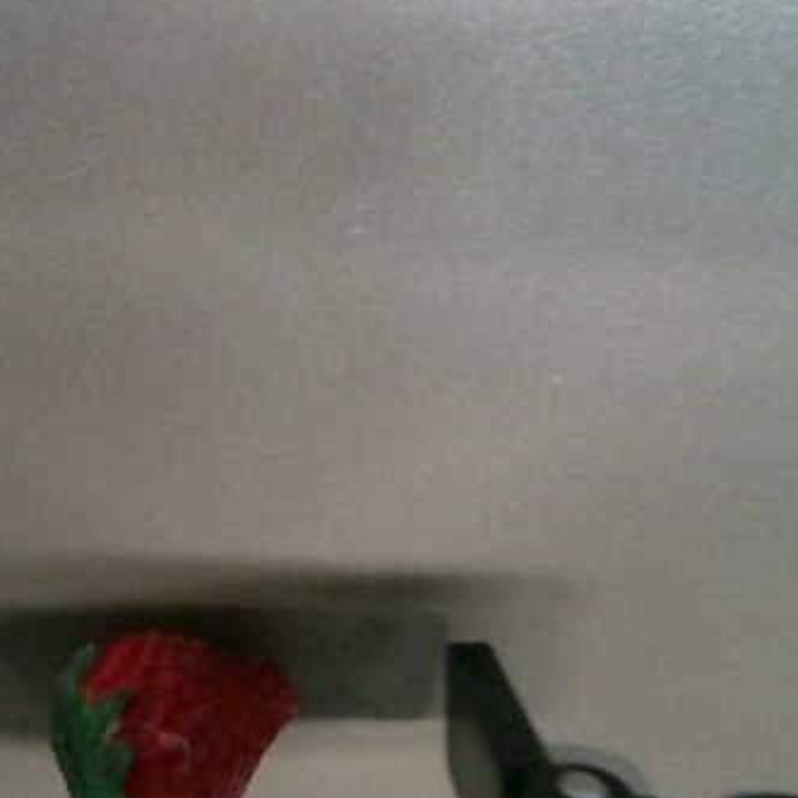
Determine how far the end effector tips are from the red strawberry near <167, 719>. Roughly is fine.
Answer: About 3cm
